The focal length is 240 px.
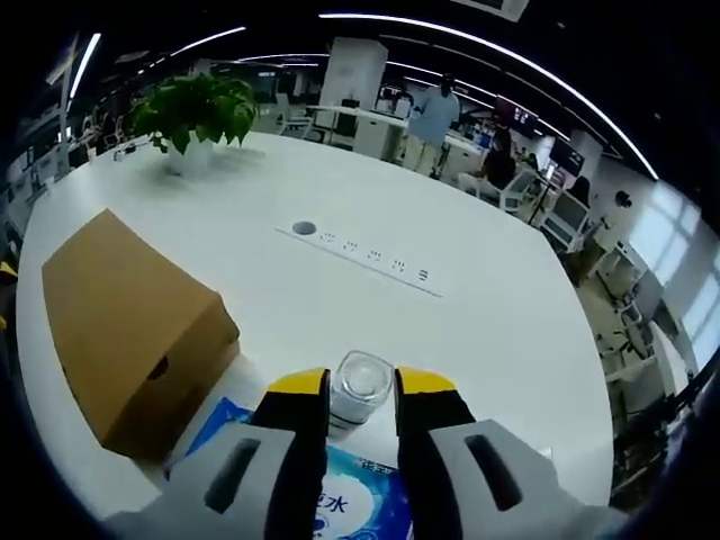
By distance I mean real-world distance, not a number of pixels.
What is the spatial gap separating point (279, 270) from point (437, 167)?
2.771 meters

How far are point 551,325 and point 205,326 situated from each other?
0.531 metres

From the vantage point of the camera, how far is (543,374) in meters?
0.256

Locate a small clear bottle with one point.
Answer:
(360, 386)

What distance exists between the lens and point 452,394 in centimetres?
7.9

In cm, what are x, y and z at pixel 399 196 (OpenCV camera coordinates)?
(10.0, -18.1, 59.8)

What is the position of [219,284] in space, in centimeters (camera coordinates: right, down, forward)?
(-18.3, 2.4, 26.7)

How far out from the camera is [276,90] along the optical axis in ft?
14.283

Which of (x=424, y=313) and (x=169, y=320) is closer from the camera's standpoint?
(x=169, y=320)

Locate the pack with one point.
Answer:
(338,495)

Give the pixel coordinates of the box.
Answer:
[124, 326]

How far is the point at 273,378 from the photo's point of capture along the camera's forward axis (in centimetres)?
20.0

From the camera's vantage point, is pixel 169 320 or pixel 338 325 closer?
pixel 169 320

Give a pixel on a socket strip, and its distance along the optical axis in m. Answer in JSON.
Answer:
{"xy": [371, 257], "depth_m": 0.376}

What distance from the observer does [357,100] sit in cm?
422.1

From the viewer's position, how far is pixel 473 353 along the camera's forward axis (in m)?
0.270

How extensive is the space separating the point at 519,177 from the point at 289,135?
2.601m

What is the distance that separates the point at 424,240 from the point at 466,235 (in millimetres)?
138

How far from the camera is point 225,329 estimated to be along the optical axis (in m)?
0.160

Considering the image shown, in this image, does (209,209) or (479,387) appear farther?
(209,209)

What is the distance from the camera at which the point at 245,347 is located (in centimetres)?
21.7
